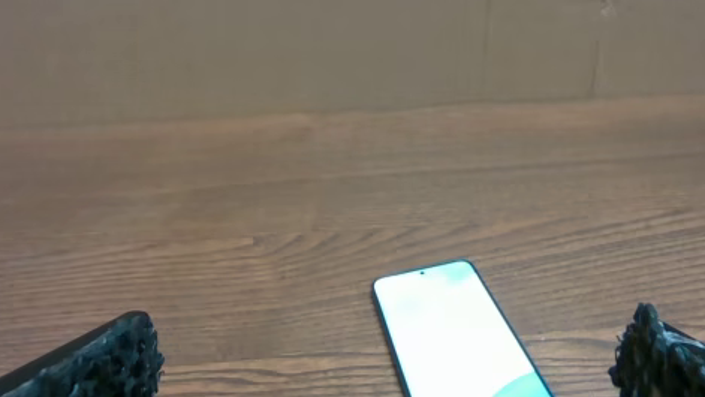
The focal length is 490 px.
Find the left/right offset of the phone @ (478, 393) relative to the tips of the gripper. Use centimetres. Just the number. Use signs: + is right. 4.5
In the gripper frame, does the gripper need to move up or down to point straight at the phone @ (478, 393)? down
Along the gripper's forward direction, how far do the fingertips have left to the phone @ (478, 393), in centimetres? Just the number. 11.2
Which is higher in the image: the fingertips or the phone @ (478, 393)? the fingertips
